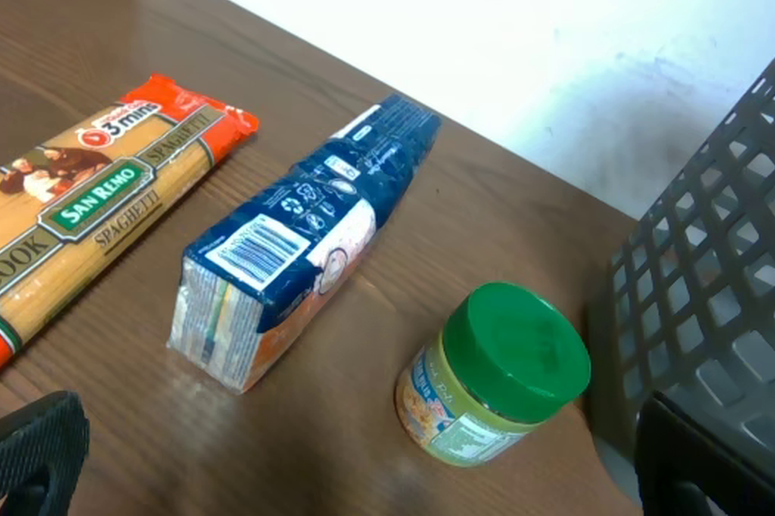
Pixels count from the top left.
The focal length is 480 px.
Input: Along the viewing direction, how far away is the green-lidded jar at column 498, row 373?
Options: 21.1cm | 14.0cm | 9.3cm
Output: 21.1cm
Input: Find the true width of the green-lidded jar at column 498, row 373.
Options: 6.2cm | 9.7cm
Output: 6.2cm
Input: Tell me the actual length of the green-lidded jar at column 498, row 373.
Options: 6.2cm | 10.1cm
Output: 10.1cm
